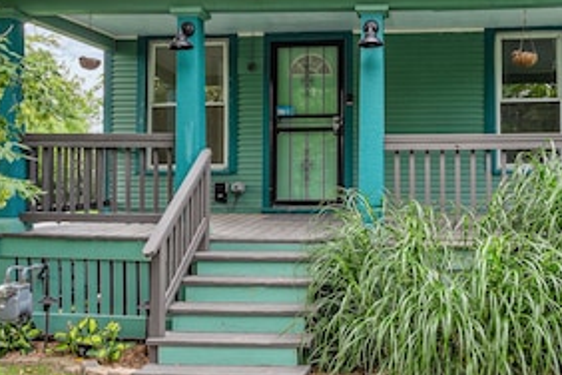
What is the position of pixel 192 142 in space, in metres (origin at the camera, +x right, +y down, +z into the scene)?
(-0.77, -0.42, 5.53)

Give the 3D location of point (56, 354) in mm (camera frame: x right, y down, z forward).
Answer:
(-1802, 1359, 5367)

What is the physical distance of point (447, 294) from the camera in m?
3.87

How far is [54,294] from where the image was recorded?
18.6 ft

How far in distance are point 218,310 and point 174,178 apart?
4.83 ft

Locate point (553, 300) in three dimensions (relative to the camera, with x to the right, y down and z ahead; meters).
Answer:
(1.83, 0.76, 3.79)

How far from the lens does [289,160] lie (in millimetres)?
7482

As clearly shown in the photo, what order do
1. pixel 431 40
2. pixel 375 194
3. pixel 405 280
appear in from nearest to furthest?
pixel 405 280, pixel 375 194, pixel 431 40

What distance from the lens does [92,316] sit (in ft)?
18.0

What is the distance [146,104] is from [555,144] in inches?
203

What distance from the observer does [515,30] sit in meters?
6.88

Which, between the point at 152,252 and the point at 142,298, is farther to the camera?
the point at 142,298

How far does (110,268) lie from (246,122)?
9.14 feet

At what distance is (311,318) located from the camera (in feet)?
14.9

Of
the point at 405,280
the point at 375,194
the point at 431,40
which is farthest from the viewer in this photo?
the point at 431,40

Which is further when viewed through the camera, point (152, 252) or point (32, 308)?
point (32, 308)

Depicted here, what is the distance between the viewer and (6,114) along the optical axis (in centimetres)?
553

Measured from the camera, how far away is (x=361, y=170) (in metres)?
5.26

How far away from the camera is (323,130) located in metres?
7.37

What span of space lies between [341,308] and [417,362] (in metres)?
0.71

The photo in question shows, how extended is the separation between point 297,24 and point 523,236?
4.01 m

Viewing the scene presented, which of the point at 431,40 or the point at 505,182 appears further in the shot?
the point at 431,40

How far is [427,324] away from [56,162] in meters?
3.67
